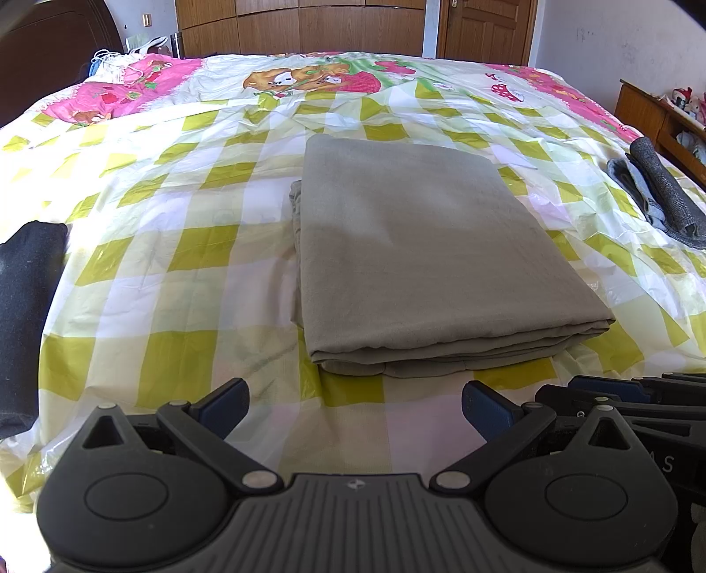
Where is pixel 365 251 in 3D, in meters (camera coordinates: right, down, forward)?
(0.007, -0.033, 0.200)

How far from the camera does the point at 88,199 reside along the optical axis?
12.58 inches

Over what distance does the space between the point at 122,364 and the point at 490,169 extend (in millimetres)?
371

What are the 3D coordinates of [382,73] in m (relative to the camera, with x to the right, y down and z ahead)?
(0.066, -0.543, 0.631)

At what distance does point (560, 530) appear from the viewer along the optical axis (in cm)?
4.0

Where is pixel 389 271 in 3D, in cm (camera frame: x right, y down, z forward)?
(2.1, -1.9, 19.2)

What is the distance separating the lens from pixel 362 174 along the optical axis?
0.25 meters

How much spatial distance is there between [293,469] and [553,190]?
1.254ft

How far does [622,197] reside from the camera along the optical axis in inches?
13.34

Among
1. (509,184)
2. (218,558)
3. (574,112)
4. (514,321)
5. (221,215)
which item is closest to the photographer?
(218,558)

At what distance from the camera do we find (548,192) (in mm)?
316

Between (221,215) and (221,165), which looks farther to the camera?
(221,165)

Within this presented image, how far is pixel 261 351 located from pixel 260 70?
91.4 cm

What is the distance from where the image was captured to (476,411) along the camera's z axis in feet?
0.40

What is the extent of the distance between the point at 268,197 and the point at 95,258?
0.19 m

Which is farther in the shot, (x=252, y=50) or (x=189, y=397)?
(x=252, y=50)

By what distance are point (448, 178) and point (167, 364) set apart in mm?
269

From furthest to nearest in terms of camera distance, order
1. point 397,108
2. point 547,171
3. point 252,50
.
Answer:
point 252,50 > point 397,108 > point 547,171

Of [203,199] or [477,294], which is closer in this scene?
[477,294]

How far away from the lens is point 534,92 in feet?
2.16

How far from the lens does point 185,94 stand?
0.60m

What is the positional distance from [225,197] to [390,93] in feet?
1.25

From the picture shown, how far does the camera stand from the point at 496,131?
0.43 metres
